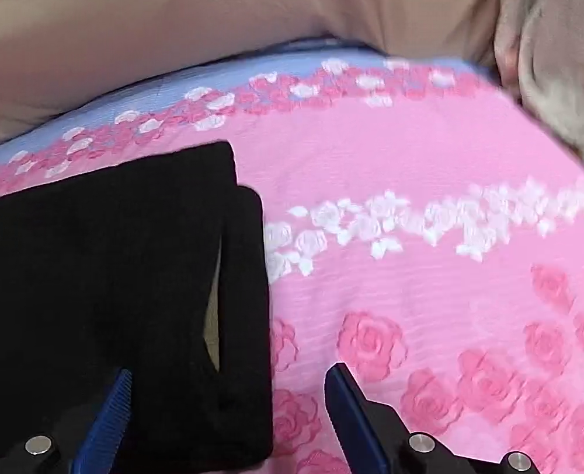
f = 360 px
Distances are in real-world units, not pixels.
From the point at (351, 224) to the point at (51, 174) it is 35.4 cm.
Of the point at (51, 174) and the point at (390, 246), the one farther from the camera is the point at (51, 174).
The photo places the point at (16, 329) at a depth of 15.1 cm.
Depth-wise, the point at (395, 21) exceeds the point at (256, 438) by 31.0 cm.
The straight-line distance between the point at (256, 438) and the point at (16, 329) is 14.1 cm.
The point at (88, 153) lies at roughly 38.3 cm from the camera.
